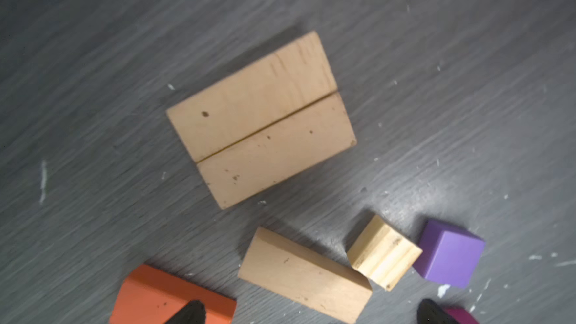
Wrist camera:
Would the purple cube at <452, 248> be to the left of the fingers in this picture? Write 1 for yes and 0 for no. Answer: 0
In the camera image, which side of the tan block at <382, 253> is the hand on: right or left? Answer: Left
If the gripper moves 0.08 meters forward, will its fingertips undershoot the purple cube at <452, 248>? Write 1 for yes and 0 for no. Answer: 0
